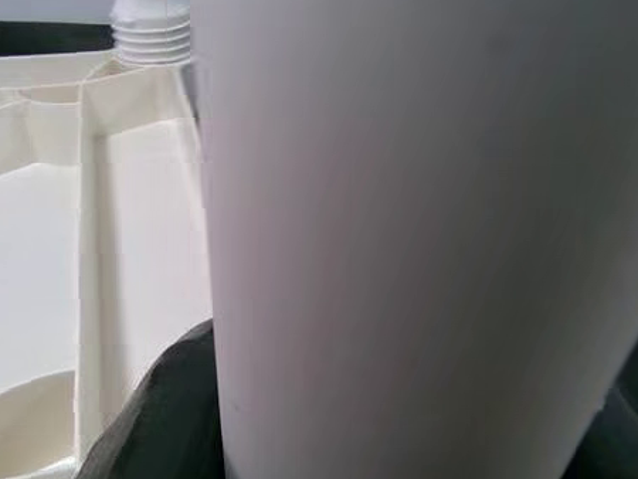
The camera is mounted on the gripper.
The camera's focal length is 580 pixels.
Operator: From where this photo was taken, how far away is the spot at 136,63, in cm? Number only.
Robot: 30.8
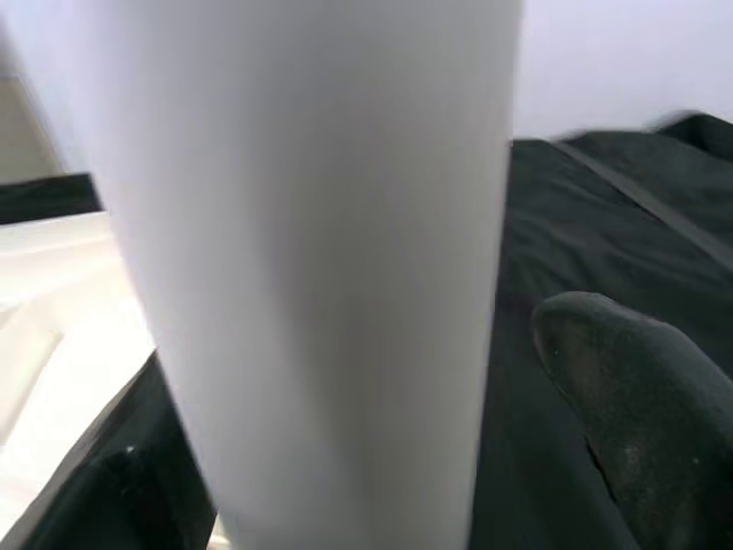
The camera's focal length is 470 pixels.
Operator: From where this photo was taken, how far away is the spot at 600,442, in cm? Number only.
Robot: 7.4
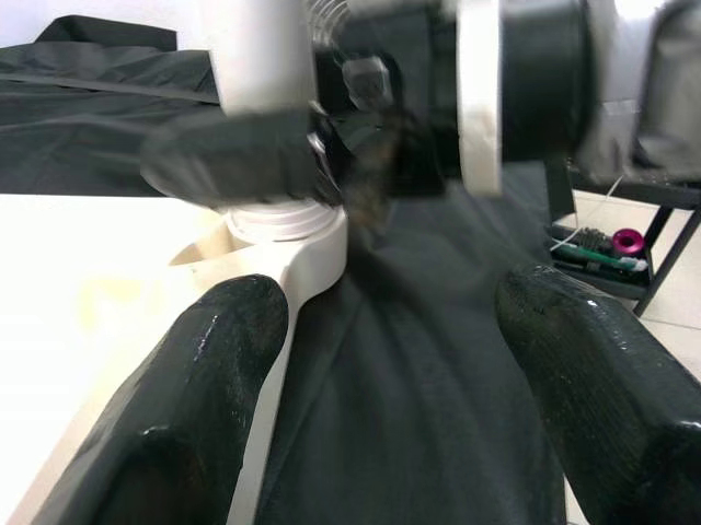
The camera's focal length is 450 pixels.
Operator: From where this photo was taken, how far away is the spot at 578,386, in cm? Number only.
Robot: 6.8
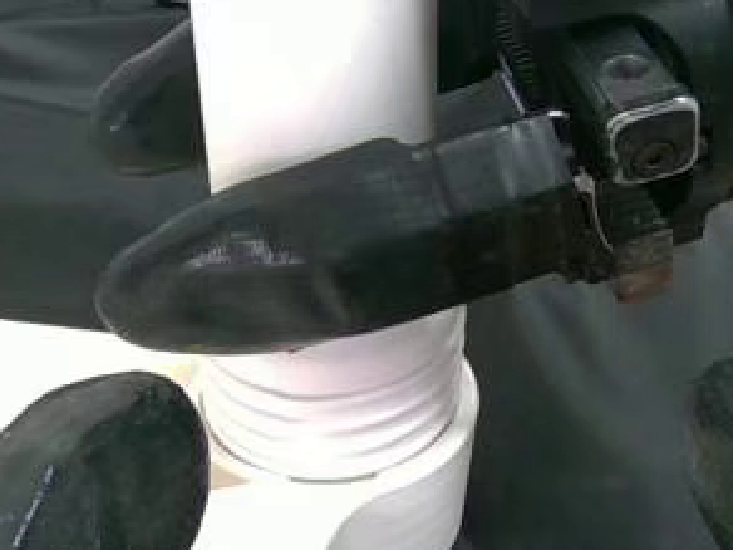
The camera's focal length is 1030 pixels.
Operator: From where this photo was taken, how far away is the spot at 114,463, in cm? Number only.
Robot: 8.1
